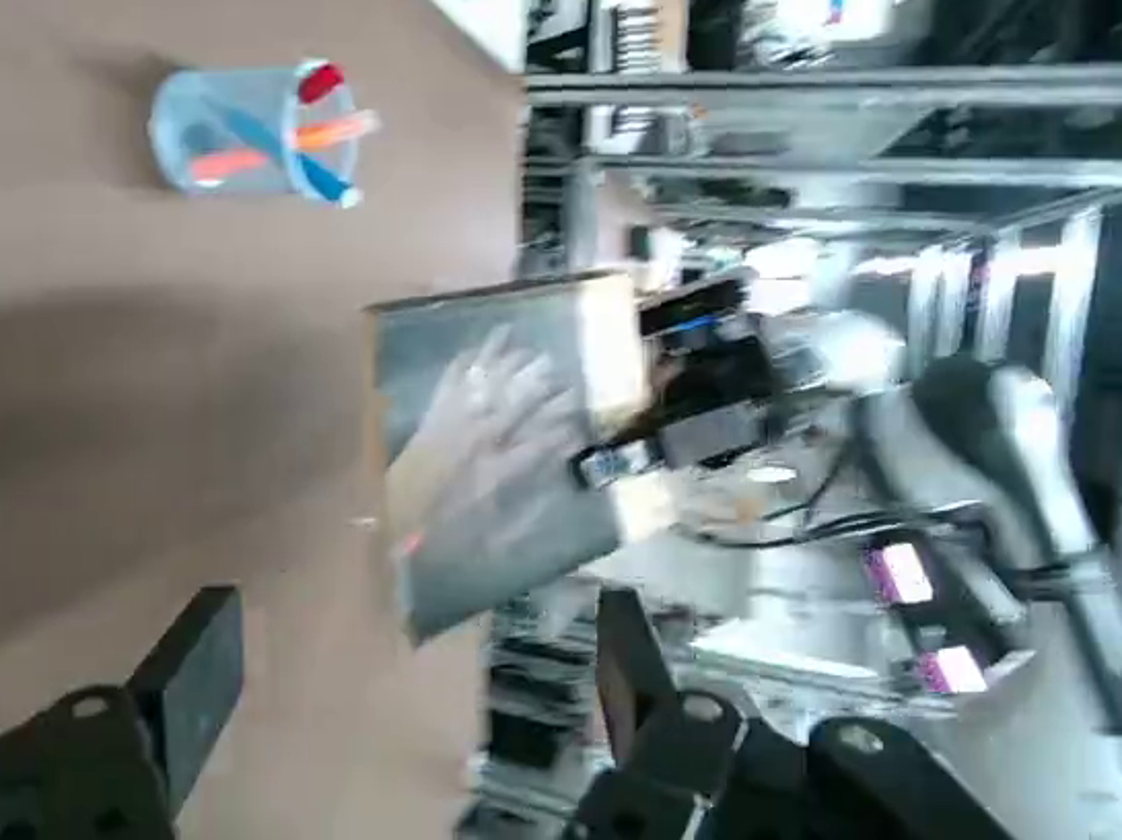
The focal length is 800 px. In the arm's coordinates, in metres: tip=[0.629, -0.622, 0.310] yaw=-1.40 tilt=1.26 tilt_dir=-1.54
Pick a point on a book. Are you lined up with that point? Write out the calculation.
Book: pixel (493, 447)
Where the gripper would land if lowered straight down: left of the picture
Offset right in the picture ≈ 0.268 m
Offset up in the picture ≈ -0.072 m
Picture right, in the arm's axes = (cos(yaw), sin(yaw)) = (cos(-1.40), sin(-1.40)) = (0.170, -0.985)
Picture up, in the arm's axes = (-sin(yaw), cos(yaw)) = (0.985, 0.170)
Move = offset right * picture right + offset up * picture up = 0.268 * (0.170, -0.985) + (-0.072) * (0.985, 0.170) = (-0.025, -0.276) m
New position = tip + move = (0.629, -0.622) + (-0.025, -0.276) = (0.604, -0.898) m
Length of the move = sqrt((-0.025)^2 + (-0.276)^2) = 0.277 m
Lined up (within 0.02 m)? 0.277 >= 0.02, so no
